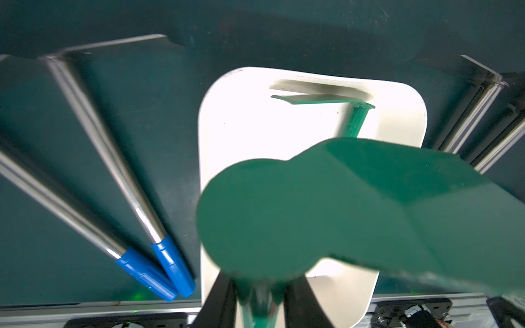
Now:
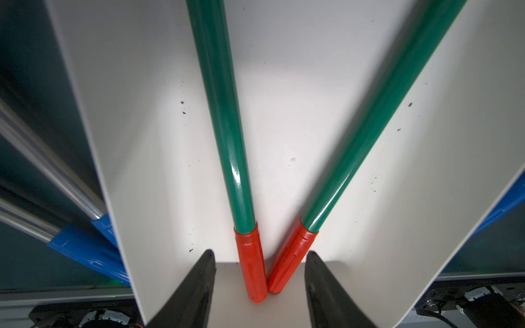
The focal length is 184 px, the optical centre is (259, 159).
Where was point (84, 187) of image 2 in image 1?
[154, 220]
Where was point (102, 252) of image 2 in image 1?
[149, 269]
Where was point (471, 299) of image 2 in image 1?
[408, 315]
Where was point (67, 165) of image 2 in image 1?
[149, 206]
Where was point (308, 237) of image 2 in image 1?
hidden
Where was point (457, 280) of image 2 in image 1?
[398, 300]
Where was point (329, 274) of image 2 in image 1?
on the gripper
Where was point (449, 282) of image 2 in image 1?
[393, 302]
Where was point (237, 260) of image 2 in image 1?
hidden
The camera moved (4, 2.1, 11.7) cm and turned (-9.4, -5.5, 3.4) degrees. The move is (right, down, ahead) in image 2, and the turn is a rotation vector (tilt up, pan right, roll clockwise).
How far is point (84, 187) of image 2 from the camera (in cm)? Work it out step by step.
Same point in image 1: (154, 220)
Lens distortion: small
With the camera's turn undone = (154, 220) rotated by (9.4, 5.5, -3.4) degrees = (182, 191)
Disparity in x = 182 − 84 = 98 px
Pixels from centre = 182 − 259 = -77 px
Depth = (focal length × move right − pixels from centre × move ahead) ÷ disparity = (184 × 4 − (-77) × 11.7) ÷ 98 = (736 − (-900.9)) ÷ 98 = 1636.9 ÷ 98 = 16.7 cm
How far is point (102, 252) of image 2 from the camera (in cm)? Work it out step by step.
Same point in image 1: (149, 269)
Lens distortion: small, but non-square pixels can throw off triangulation
Depth ≈ 20.0 cm
